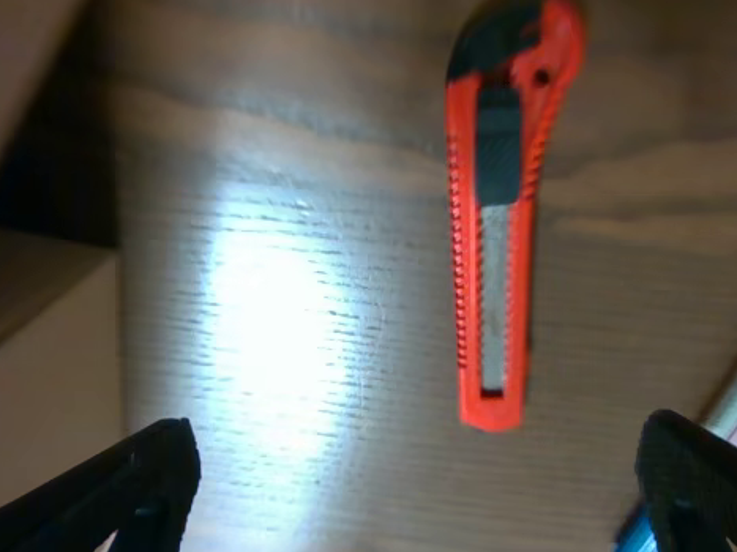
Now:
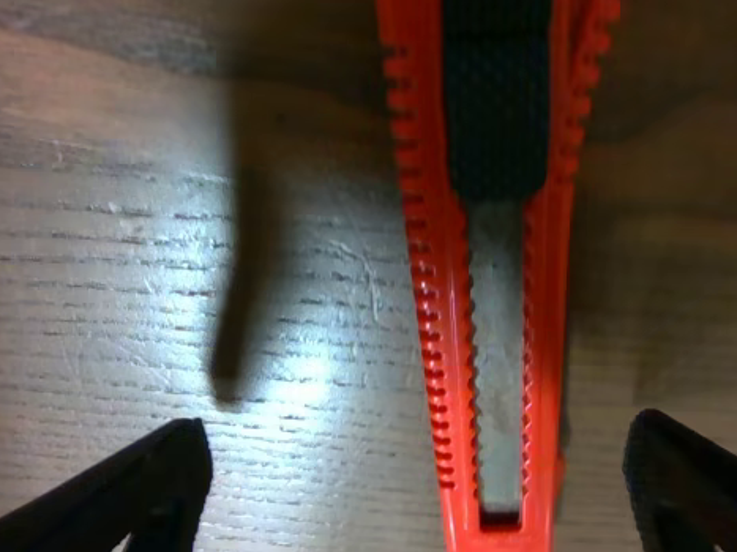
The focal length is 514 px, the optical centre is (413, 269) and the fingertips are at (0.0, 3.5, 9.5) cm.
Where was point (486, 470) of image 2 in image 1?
[486, 360]
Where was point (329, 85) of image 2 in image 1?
[416, 147]
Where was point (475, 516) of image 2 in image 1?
[478, 389]
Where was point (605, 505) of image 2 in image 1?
[553, 392]
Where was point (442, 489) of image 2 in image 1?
[459, 369]
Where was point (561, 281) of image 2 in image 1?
[525, 247]
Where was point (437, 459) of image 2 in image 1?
[458, 349]
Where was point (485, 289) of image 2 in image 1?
[488, 251]
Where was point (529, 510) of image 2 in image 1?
[509, 390]
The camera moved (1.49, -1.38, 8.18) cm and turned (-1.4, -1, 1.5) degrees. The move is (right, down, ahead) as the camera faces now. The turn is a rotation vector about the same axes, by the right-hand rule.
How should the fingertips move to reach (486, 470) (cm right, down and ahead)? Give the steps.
In image 1: (486, 360)
Lens distortion: small
Without the rotation = (486, 360) rotated by (1.4, 1, -1.5) degrees = (497, 345)
Disparity in y = 345 − 470 = -125 px
Pixels from centre = 345 − 269 = 76 px
Depth = (focal length × move down − pixels from centre × move ahead) ÷ disparity = (514 × (-1.38) − 76 × 8.18) ÷ (-125) = (-709.32 − 621.68) ÷ (-125) = -1331 ÷ (-125) = 10.6 cm
Right of the camera = (x − centre x) × depth ÷ focal length = (486 − 413) × 10.6 ÷ 514 = 1.5 cm
Down from the camera = (y − centre y) × depth ÷ focal length = (470 − 269) × 10.6 ÷ 514 = 4.1 cm
Offset = (right, down, depth) − fingertips = (1.5, 4.1, 10.6) − (0.0, 3.5, 9.5) = (1.5, 0.6, 1.1) cm
If I closed now, would that point be between the fingertips? maybe
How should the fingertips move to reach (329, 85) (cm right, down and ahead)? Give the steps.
In image 1: (416, 147)
Lens distortion: small
Without the rotation = (416, 147) rotated by (1.4, 1, -1.5) degrees = (422, 133)
Disparity in x = 422 − 329 = 93 px
Pixels from centre = 422 − 413 = 9 px
Depth = (focal length × move right − pixels from centre × move ahead) ÷ disparity = (514 × 1.49 − 9 × 8.18) ÷ 93 = (765.86 − 73.62) ÷ 93 = 692.24 ÷ 93 = 7.4 cm
Right of the camera = (x − centre x) × depth ÷ focal length = (329 − 413) × 7.4 ÷ 514 = -1.2 cm
Down from the camera = (y − centre y) × depth ÷ focal length = (85 − 269) × 7.4 ÷ 514 = -2.6 cm
Offset = (right, down, depth) − fingertips = (-1.2, -2.6, 7.4) − (0.0, 3.5, 9.5) = (-1.2, -6.1, -2.1) cm
If I closed now, would that point be between the fingertips? no
